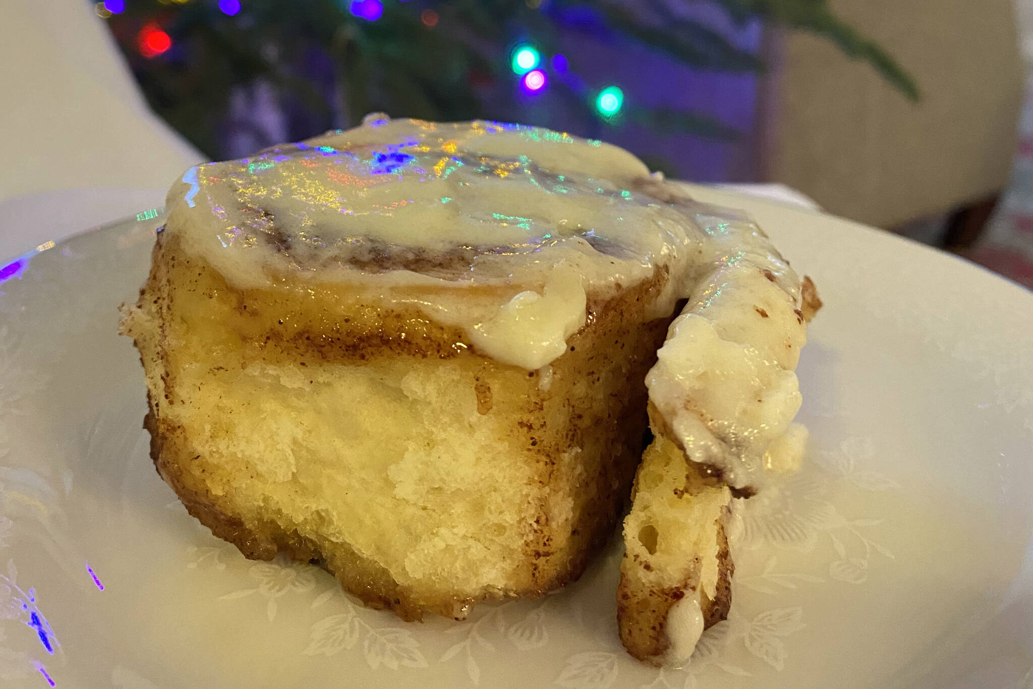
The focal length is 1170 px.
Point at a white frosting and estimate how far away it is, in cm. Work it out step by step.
Location: (523, 255)
Edge pixels: (192, 167), (802, 343)
Span in pixels = sqrt((802 - 192)^2 + (343 - 167)^2) = 635 px
Actual span ≈ 9.0 cm
Depth = focal length * actual span / span in pixels = 1170 * 9.0 / 635 = 16.6 cm
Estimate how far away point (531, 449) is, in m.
0.160
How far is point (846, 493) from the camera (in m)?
0.189
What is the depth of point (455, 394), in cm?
15.8
